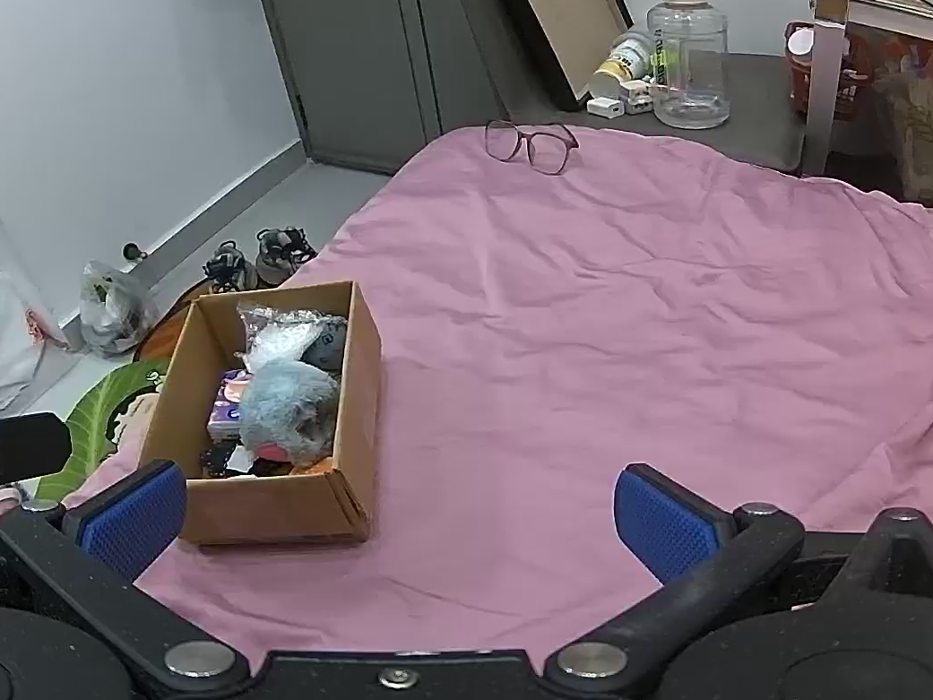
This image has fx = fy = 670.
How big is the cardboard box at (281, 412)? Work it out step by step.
Real span ≈ 18.0 cm
Edge pixels: (154, 415), (377, 411)
Span in the image = √((377 − 154)² + (415 − 411)²) = 223 px
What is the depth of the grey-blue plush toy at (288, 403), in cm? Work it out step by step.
Real span ≈ 7.1 cm
Edge pixels: (284, 452), (293, 361)
Span in the image = √((293 − 284)² + (452 − 361)²) = 91 px
Distance = focal length × real span ÷ span in the image = 670 × 7.1 ÷ 91 = 52.3 cm
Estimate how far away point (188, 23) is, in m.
1.578
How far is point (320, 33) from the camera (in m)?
1.720
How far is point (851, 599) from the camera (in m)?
0.058
